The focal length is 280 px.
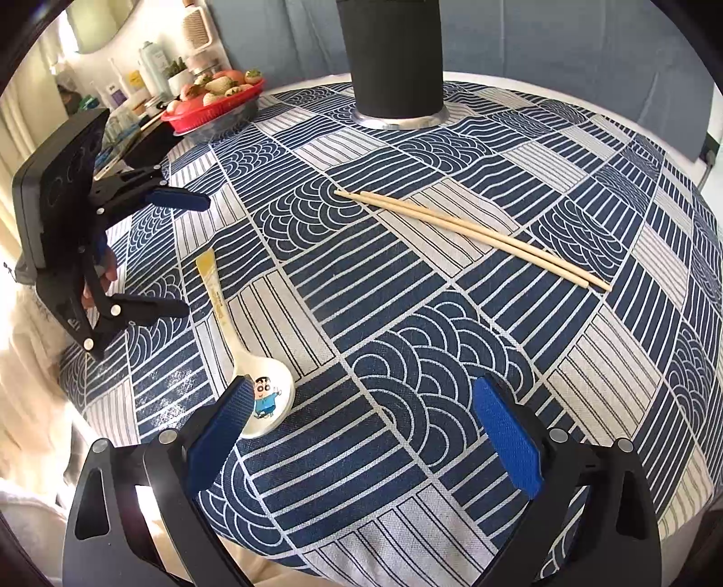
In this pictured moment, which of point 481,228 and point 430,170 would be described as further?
point 430,170

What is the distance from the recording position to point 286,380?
12.8 cm

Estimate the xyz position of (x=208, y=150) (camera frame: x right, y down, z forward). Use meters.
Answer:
(-0.232, -0.229, 0.331)

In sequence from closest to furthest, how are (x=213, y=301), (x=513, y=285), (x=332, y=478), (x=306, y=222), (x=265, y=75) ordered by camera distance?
(x=332, y=478)
(x=513, y=285)
(x=213, y=301)
(x=306, y=222)
(x=265, y=75)

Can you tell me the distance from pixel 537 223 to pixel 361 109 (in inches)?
9.10

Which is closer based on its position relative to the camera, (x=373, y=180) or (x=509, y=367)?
(x=509, y=367)

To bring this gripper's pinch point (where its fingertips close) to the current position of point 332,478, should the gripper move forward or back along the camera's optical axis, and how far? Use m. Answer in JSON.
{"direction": "back", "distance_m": 0.021}

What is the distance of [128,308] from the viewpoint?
0.125 m

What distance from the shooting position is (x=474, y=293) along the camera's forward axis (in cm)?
14.7

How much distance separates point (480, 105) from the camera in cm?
28.6

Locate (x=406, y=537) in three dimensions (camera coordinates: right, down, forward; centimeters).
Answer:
(2.1, 10.5, 8.9)

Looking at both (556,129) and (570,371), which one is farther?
(556,129)

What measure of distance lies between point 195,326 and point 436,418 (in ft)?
0.520

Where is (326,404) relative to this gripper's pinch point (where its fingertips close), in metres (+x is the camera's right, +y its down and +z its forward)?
(-0.018, 0.014, -0.001)

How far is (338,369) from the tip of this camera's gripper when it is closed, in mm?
15

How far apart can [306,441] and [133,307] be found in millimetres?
128

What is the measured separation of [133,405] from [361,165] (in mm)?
267

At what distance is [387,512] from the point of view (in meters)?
0.097

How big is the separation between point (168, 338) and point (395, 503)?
0.578ft

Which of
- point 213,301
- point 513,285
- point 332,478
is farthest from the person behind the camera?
point 213,301

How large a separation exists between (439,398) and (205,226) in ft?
0.769

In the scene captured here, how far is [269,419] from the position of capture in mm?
120

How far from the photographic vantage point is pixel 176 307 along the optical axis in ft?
0.475

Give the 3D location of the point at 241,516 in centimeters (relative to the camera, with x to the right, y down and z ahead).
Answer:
(-6.0, 11.0, 9.9)

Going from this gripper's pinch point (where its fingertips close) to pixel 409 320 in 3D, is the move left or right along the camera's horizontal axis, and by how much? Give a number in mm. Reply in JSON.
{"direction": "right", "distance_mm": 24}

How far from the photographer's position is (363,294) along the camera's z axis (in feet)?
0.515

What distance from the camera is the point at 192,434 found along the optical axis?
0.067 meters
